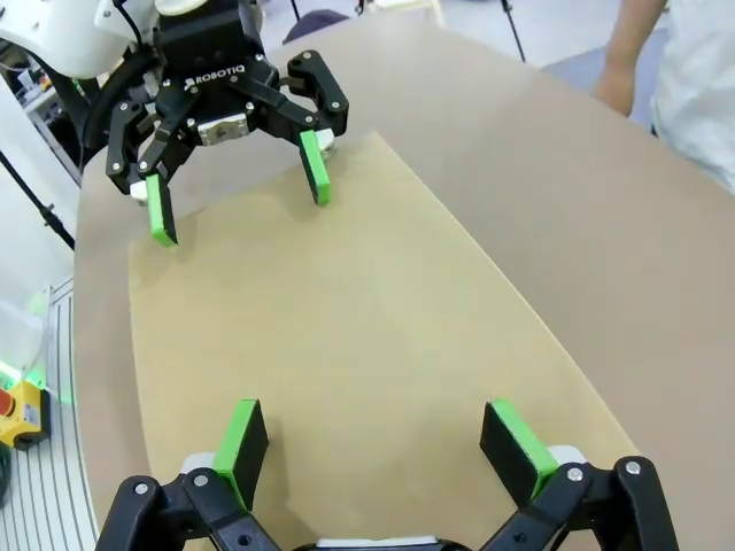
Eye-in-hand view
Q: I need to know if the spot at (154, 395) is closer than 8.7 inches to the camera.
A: Yes.
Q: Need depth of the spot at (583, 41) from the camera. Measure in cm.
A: Around 222.2 centimeters.
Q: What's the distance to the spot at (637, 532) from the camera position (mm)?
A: Around 64 millimeters.
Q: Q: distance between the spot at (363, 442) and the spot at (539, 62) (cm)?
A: Around 277.7 centimeters.
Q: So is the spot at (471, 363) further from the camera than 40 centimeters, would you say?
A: No.
